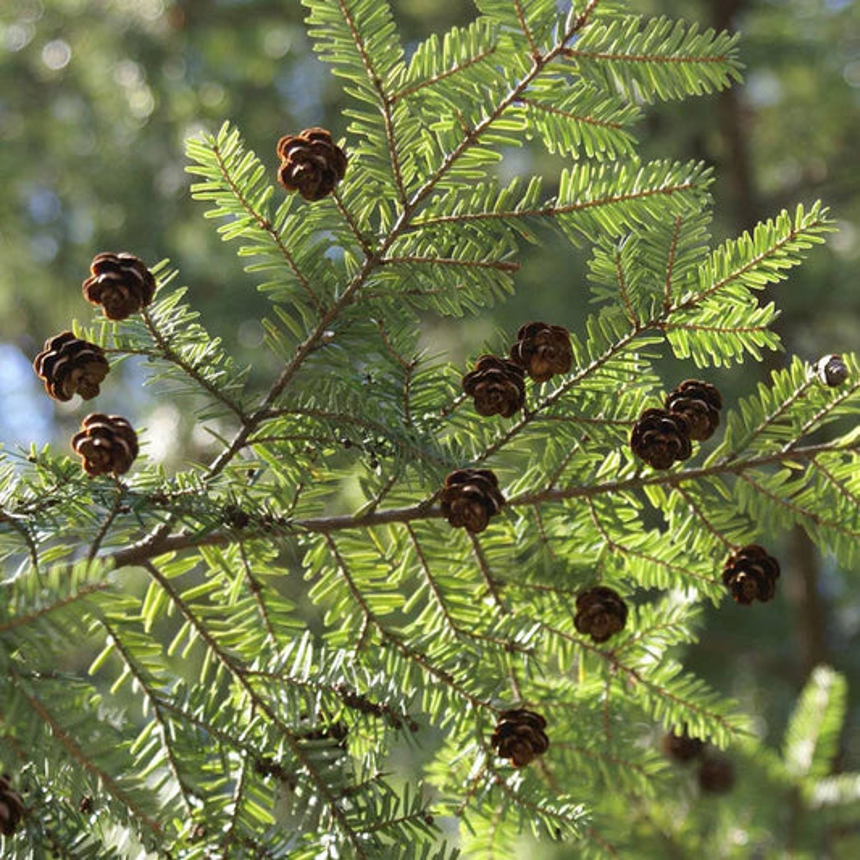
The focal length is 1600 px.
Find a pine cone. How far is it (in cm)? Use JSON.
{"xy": [71, 367], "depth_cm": 37.6}
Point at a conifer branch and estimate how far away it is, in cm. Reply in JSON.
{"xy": [433, 512], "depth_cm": 40.9}
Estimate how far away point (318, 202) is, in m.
0.394
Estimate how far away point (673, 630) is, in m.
0.463
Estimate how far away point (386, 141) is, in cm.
39.5
